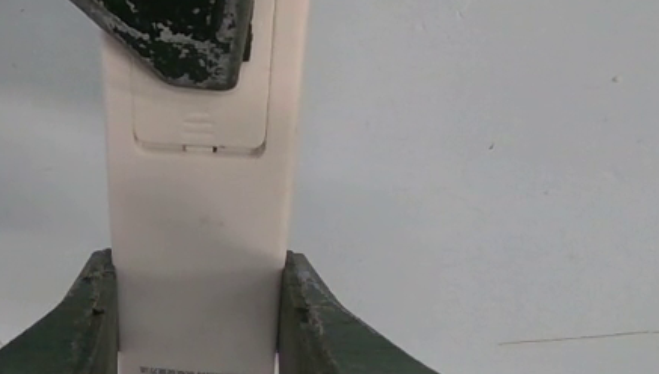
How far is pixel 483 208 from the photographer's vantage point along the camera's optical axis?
25.8cm

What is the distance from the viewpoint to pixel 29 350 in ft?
0.271

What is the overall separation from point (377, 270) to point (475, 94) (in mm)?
78

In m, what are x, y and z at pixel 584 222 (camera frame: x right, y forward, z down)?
(0.091, 0.256, 0.013)

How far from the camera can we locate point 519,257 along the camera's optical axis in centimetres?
26.2

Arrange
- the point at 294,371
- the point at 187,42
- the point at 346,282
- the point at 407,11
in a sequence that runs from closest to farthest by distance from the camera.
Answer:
the point at 187,42 < the point at 294,371 < the point at 407,11 < the point at 346,282

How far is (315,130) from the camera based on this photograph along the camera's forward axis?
0.255 meters

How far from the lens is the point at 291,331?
0.121m

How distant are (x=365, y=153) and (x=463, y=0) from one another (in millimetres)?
64

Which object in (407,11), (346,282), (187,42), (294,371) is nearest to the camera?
(187,42)

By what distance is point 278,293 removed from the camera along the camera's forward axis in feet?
0.436

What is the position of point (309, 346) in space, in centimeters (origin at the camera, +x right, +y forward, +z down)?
(-0.3, 10.1, 2.4)

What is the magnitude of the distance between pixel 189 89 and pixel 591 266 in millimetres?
198

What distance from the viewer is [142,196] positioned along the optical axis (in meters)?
0.118

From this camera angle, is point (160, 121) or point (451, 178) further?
point (451, 178)

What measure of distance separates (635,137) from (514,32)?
0.056 metres

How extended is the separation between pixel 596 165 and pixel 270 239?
0.540 feet

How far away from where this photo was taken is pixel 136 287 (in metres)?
0.127

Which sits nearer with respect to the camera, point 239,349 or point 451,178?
point 239,349

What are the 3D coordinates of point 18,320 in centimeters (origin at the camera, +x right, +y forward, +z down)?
(-14.8, 28.9, 6.4)

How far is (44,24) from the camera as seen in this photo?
25.2 cm

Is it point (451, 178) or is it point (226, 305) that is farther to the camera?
point (451, 178)
